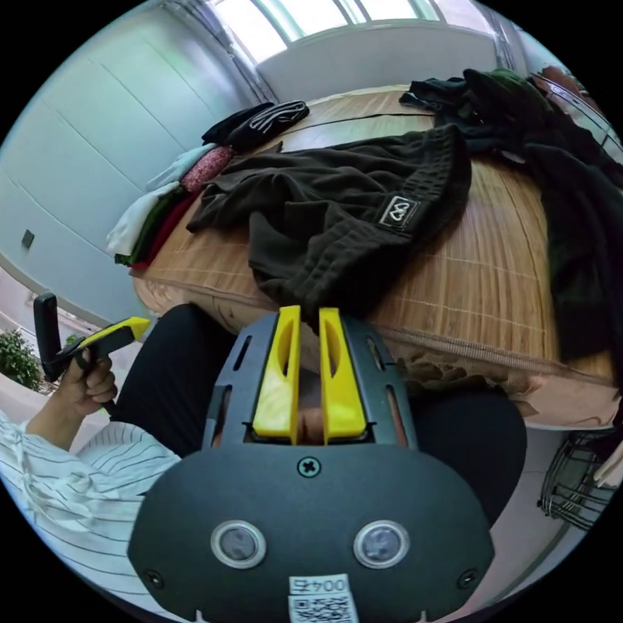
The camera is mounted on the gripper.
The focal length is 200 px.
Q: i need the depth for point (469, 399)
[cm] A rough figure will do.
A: 19
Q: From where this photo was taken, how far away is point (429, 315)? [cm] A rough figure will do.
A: 22
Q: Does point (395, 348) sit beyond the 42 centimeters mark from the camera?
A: No.
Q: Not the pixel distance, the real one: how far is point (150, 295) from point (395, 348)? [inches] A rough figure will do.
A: 38
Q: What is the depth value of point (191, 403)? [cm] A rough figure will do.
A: 33
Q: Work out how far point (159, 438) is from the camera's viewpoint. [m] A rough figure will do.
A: 0.26
